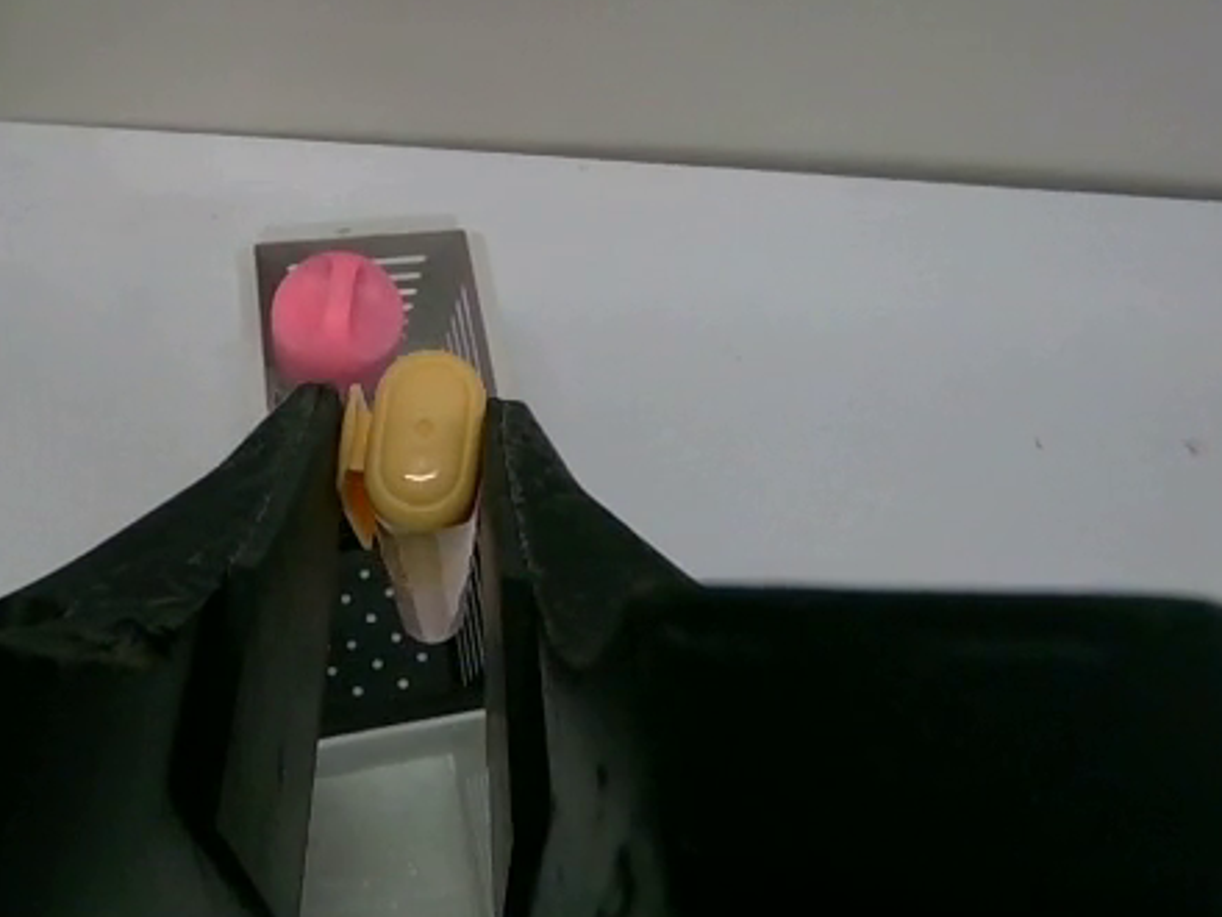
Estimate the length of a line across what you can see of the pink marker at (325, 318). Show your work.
Real size ≈ 4.2 cm
Edge pixels: (269, 310), (404, 330)
Apparent size = √((404 - 269)² + (330 - 310)²) = 136 px
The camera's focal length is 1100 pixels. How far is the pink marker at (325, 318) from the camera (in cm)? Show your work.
Depth = focal length × real size / apparent size = 1100 × 4.2 / 136 = 34.0 cm
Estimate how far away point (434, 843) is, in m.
0.382
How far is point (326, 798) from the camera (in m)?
0.384
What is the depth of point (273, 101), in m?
0.498
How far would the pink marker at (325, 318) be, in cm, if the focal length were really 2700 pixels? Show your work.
Depth = focal length × real size / apparent size = 2700 × 4.2 / 136 = 83.4 cm
